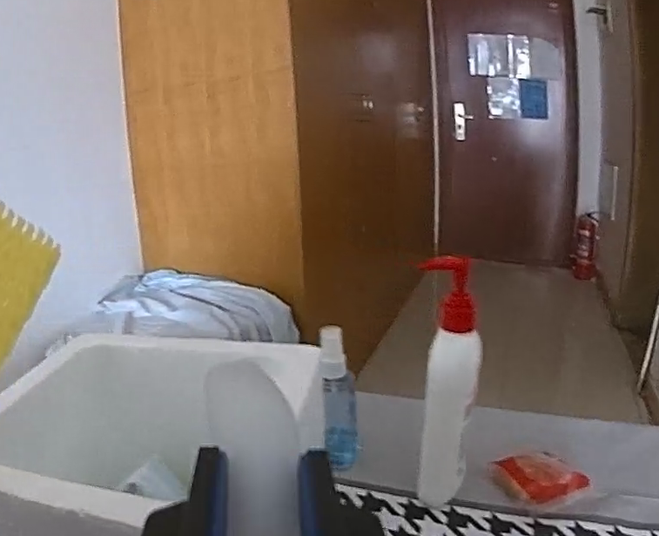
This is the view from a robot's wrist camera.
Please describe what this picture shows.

A gripper is positioned near a white open box, two bottles and a red and orange packet, with wooden cabinets, a dark door and a fire extinguisher in the background.

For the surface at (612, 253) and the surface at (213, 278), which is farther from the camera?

the surface at (612, 253)

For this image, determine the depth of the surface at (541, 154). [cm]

350 cm

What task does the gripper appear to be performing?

Moving items into or out of a container

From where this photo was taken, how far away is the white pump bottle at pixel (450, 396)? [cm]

37 cm

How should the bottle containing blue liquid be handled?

Grip its body gently and keep it upright

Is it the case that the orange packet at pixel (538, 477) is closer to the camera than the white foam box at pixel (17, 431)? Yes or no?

no

